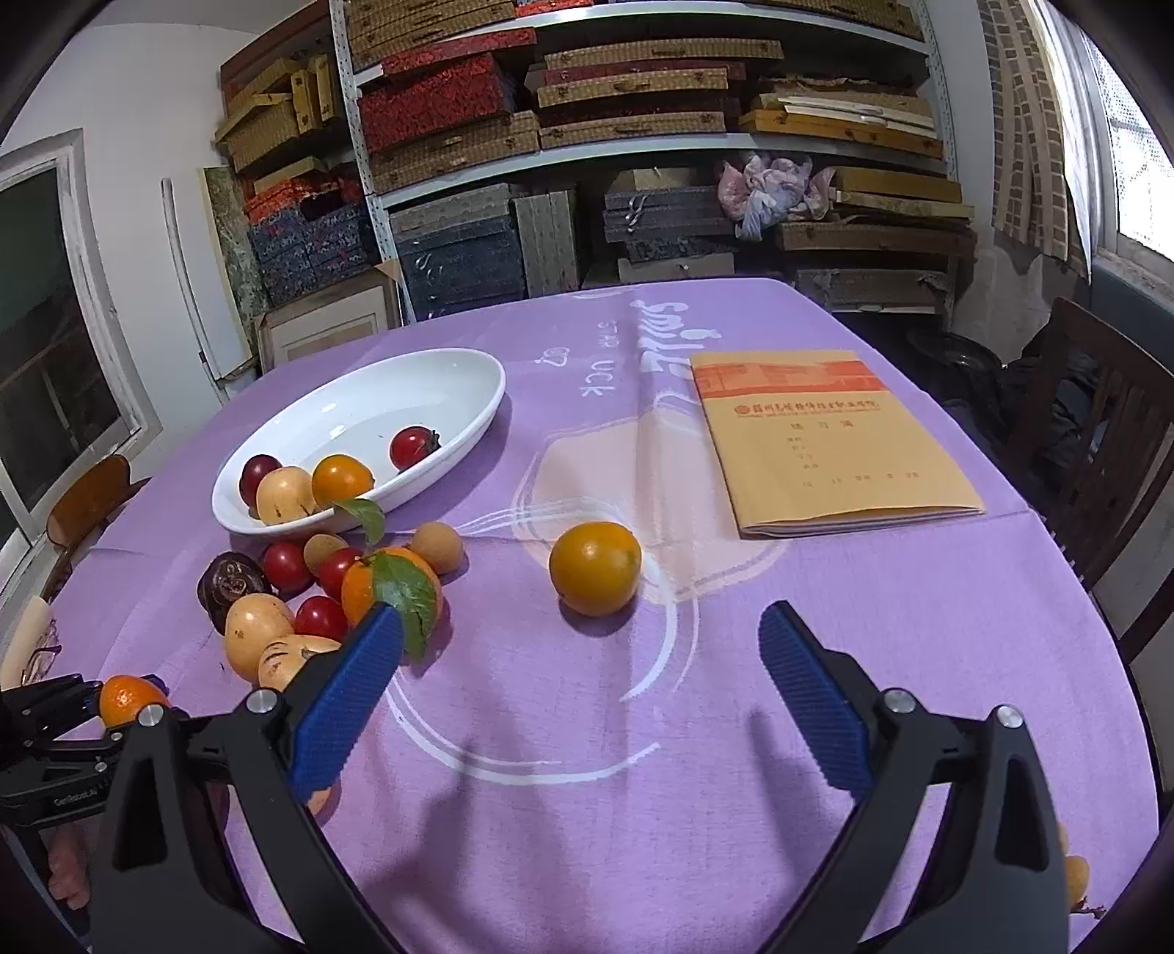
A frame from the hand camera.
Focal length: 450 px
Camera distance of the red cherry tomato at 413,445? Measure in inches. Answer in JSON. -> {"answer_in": 10.4}
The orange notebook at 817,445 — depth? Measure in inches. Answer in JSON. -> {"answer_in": 9.5}
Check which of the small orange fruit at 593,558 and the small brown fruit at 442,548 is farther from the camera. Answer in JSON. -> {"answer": "small brown fruit"}
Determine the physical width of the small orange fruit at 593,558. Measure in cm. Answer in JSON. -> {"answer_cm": 3.5}
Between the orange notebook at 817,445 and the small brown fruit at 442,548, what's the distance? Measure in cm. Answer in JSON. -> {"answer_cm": 21.6}
